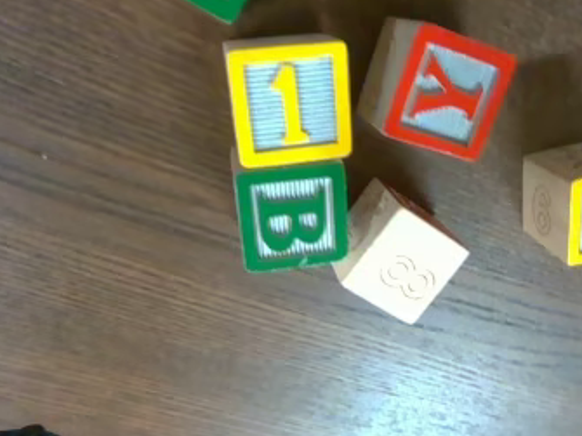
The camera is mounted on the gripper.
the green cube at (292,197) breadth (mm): 30
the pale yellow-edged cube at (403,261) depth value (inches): 6.7
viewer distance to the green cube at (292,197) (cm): 15.5
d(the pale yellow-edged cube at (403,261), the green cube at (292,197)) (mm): 40
